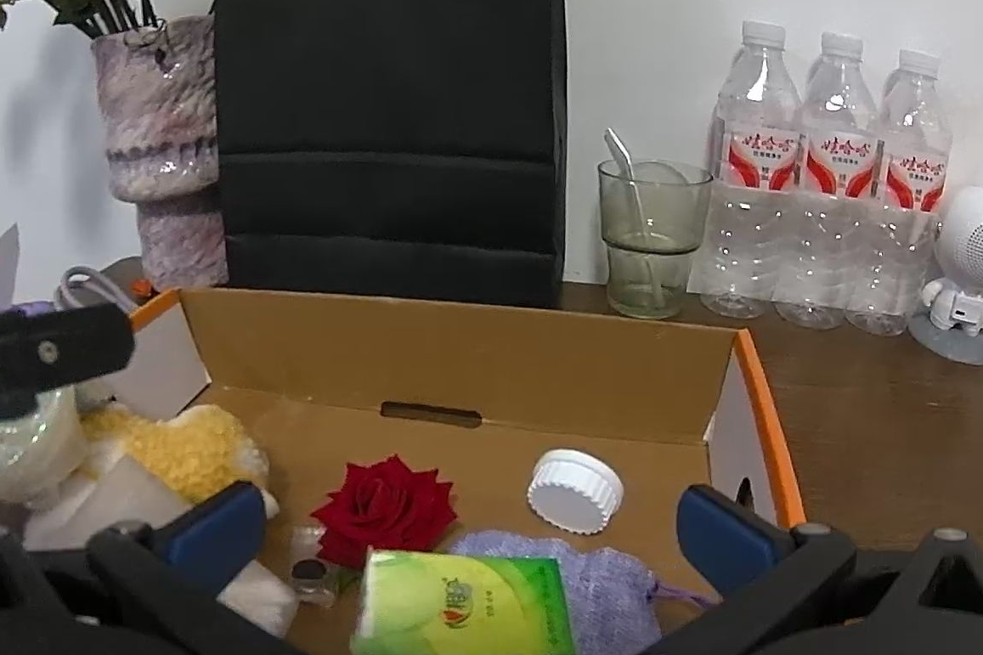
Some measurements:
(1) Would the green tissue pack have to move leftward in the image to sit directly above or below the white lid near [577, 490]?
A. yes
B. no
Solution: B
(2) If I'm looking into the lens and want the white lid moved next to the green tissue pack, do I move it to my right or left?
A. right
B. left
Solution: A
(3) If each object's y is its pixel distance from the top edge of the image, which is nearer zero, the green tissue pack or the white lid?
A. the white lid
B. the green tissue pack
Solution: A
